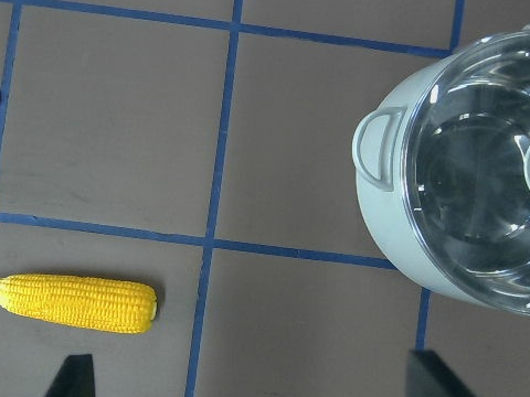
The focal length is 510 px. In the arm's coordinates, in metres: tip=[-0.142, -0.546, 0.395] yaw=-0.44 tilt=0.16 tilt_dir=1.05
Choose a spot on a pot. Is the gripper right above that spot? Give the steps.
Pot: at (454, 154)
Spot straight below the gripper: (213, 253)
Gap right in the image ≈ 0.242 m
Gap up in the image ≈ 0.101 m
Image right, in the arm's axes = (cos(yaw), sin(yaw)) = (cos(-0.44), sin(-0.44)) = (0.905, -0.426)
Image up, in the arm's axes = (-sin(yaw), cos(yaw)) = (0.426, 0.905)
Move = gap right * image right + gap up * image up = 0.242 * (0.905, -0.426) + 0.101 * (0.426, 0.905) = (0.262, -0.012) m
New position = tip + move = (-0.142, -0.546) + (0.262, -0.012) = (0.120, -0.558) m
Distance to move = sqrt(0.262^2 + (-0.012)^2) = 0.262 m
Lined up (within 0.02 m)? 0.262 >= 0.02, so no
